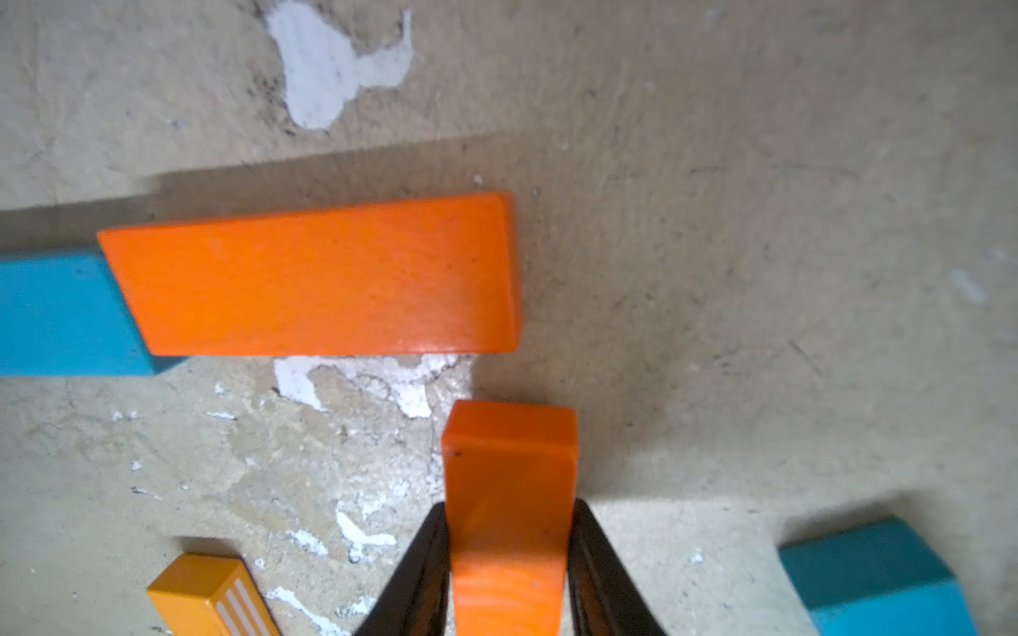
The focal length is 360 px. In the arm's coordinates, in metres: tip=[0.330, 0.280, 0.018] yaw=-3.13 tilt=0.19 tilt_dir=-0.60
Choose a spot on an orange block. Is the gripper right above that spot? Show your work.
Orange block: pixel (509, 456)
Spot straight below the gripper: (508, 520)
Gap right in the picture ≈ 0.002 m
Gap up in the picture ≈ 0.030 m
Picture right, in the arm's axes = (cos(yaw), sin(yaw)) = (cos(-3.13), sin(-3.13)) = (-1.000, -0.012)
Picture up, in the arm's axes = (-sin(yaw), cos(yaw)) = (0.012, -1.000)
Move = gap right × picture right + gap up × picture up = 0.002 × (-1.000, -0.012) + 0.030 × (0.012, -1.000) = (-0.002, -0.030) m
Goal = tip + move = (0.330, 0.280) + (-0.002, -0.030) = (0.328, 0.250) m
Distance to move = √((-0.002)² + (-0.030)²) = 0.030 m
Lined up (within 0.02 m)? 0.030 ≥ 0.02, so no
